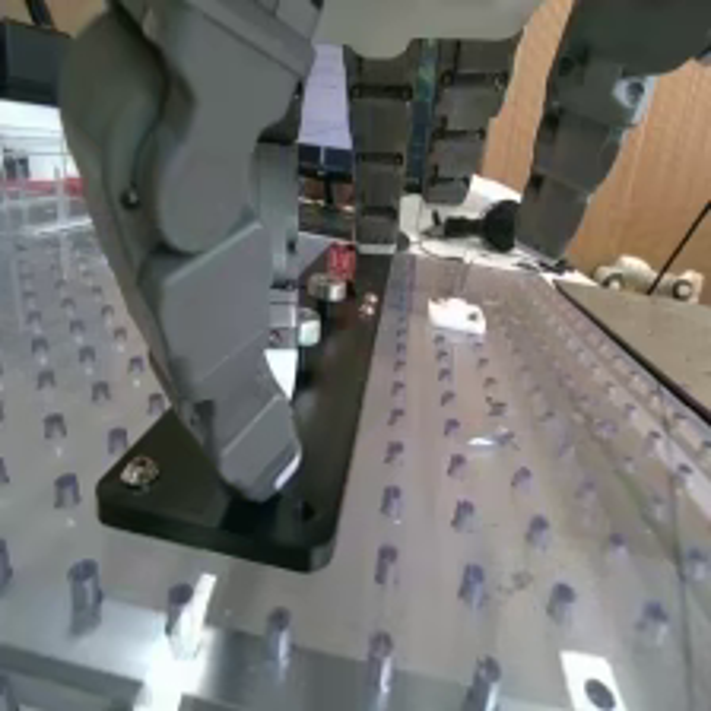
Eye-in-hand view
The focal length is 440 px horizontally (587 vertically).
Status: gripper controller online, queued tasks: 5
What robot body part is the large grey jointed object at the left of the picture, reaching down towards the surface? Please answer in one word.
Finger

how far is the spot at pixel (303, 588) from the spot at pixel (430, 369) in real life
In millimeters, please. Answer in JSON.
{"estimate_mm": 143}

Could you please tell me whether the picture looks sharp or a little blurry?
A little blurry

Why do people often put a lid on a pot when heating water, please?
A lid keeps heat in, so the water boils sooner.

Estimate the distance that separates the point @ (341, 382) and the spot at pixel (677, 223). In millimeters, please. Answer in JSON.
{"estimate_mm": 3106}

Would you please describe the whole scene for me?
Grey jointed robot fingers reach down over a shiny surface covered in rows of small holes. A black plate with rounded corners lies beneath the nearest finger, with a few small metallic and red parts further along it. Some white items and a wood-coloured surface can be seen in the background.

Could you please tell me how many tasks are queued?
5 tasks

